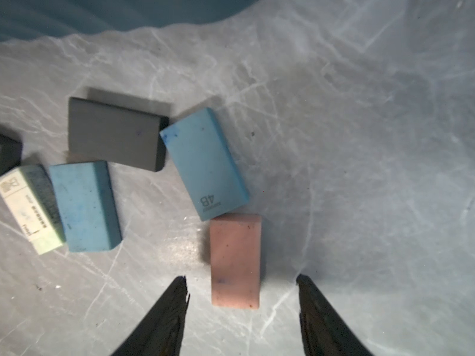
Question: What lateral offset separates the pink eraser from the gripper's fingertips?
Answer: left 0.4 cm

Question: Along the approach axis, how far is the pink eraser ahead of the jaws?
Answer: around 0.7 cm

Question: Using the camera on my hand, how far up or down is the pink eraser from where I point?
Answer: up 0.8 cm

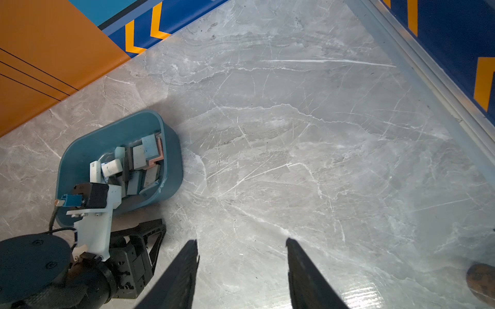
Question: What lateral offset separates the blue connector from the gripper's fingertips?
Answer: left 22.0 cm

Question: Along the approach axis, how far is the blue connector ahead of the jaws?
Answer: around 10.8 cm

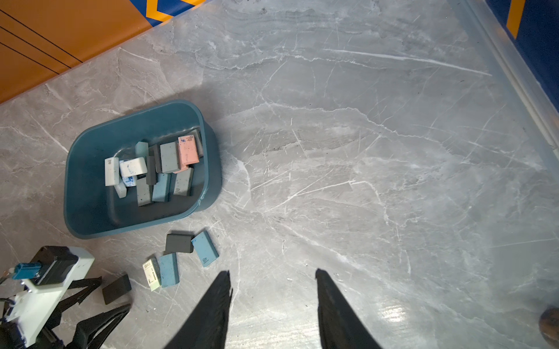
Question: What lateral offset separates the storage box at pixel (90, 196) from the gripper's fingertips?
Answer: left 31.2 cm

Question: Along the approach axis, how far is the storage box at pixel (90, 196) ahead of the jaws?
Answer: around 21.3 cm

